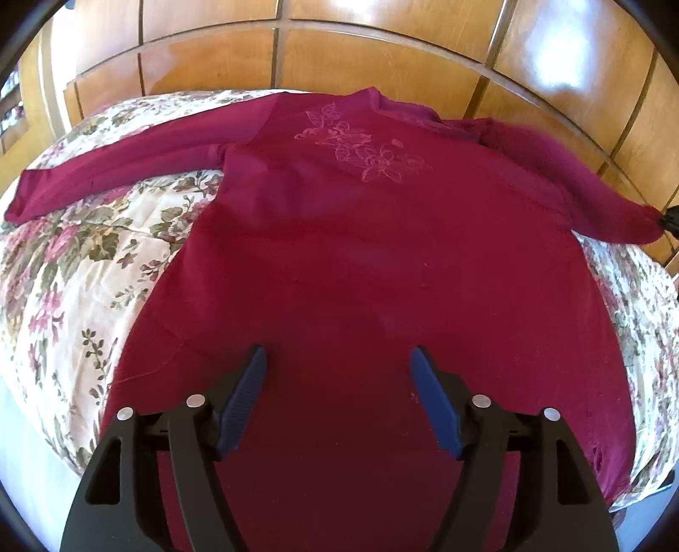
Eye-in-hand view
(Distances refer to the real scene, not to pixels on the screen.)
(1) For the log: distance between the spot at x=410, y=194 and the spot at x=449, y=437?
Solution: approx. 0.159 meters
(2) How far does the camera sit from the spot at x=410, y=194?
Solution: approx. 0.177 meters
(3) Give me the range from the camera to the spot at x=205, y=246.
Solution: approx. 0.129 meters
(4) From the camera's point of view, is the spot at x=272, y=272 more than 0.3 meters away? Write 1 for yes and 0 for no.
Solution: 0
